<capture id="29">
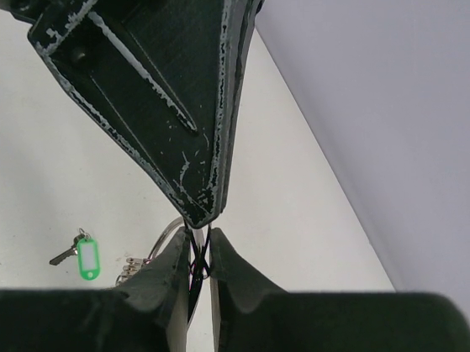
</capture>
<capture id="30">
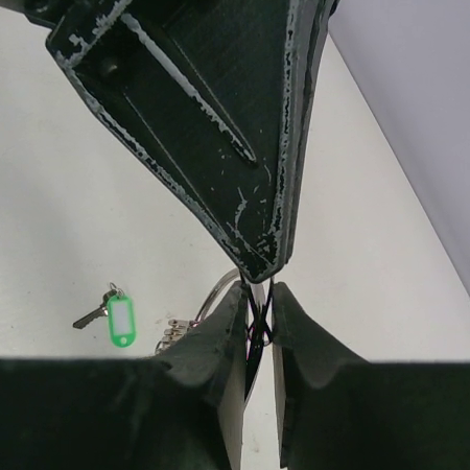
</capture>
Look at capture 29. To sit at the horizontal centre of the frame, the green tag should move right.
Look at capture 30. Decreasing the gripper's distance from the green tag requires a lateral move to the left.
